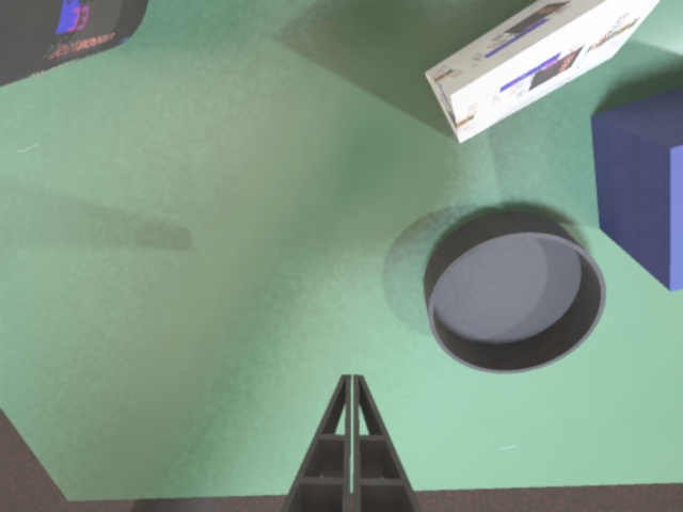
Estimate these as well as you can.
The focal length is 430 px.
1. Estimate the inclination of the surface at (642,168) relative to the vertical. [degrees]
About 0°
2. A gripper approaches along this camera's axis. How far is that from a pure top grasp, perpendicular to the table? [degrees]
About 28°
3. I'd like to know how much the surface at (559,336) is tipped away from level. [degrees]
About 90°
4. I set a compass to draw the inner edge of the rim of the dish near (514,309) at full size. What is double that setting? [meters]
About 0.074 meters
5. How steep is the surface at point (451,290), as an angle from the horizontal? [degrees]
About 0°
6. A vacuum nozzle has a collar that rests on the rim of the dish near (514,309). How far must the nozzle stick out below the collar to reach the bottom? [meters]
About 0.020 meters
